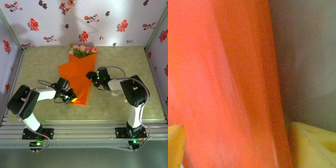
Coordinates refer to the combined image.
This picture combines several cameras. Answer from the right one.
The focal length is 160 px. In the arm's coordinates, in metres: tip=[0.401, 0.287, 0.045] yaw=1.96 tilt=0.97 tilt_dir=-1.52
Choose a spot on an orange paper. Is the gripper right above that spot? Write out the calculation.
Orange paper: at (216, 72)
Going straight down, the gripper lands at: (263, 120)
Gap right in the picture ≈ -0.058 m
Gap up in the picture ≈ 0.024 m
Picture right, in the arm's axes = (cos(yaw), sin(yaw)) = (cos(1.96), sin(1.96)) = (-0.379, 0.925)
Picture up, in the arm's axes = (-sin(yaw), cos(yaw)) = (-0.925, -0.379)
Move = gap right × picture right + gap up × picture up = -0.058 × (-0.379, 0.925) + 0.024 × (-0.925, -0.379) = (0.000, -0.063) m
New position = tip + move = (0.401, 0.287) + (0.000, -0.063) = (0.401, 0.224) m
Length of the move = √(0.000² + (-0.063)²) = 0.063 m
Lined up (within 0.02 m)? 0.063 ≥ 0.02, so no
